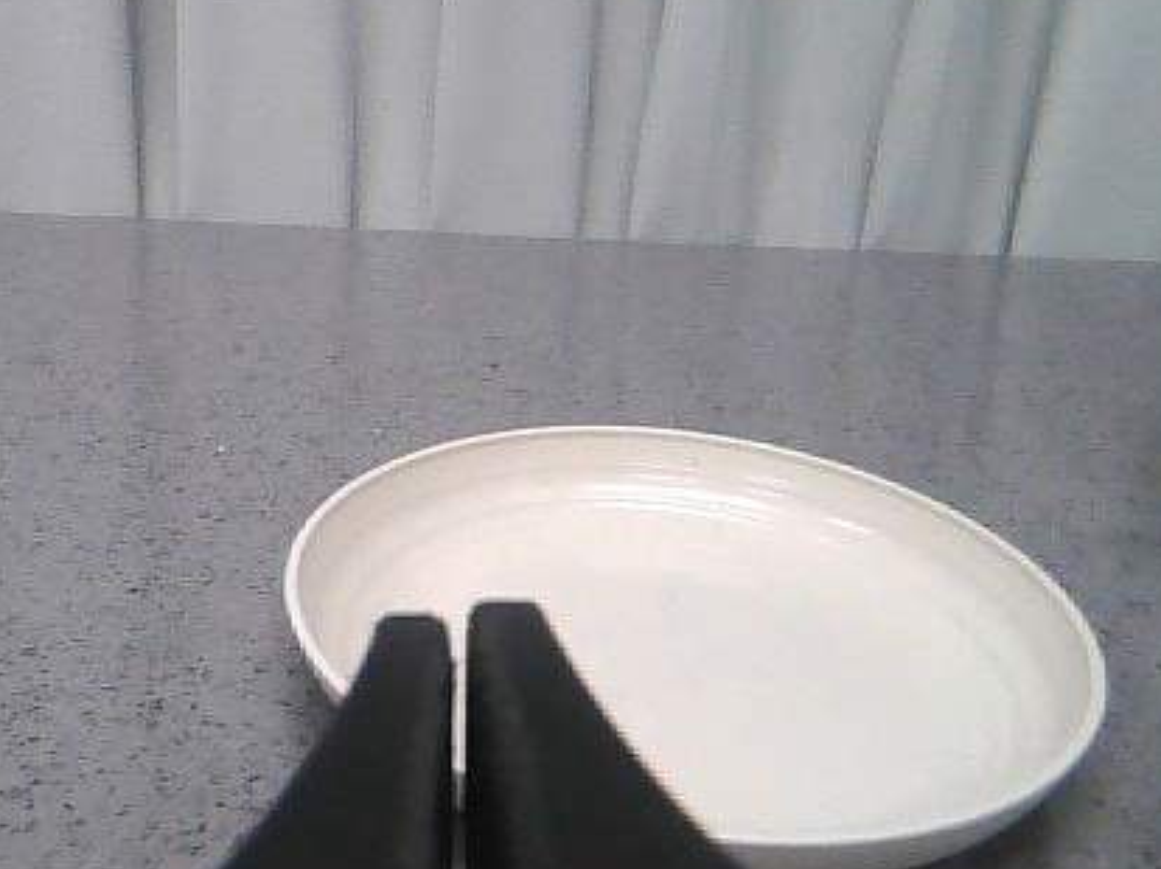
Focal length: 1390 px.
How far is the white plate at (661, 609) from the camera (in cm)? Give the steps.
Actual size: about 19.5 cm
Edges: (354, 480), (1062, 779)
Size in pixels = sqrt((1062 - 354)^2 + (779 - 480)^2) = 769 px
Distance from the camera = focal length * actual size / size in pixels = 1390 * 19.5 / 769 = 35.2 cm
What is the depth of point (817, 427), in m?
0.527
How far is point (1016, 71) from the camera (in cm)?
75.9
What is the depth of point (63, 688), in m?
0.346
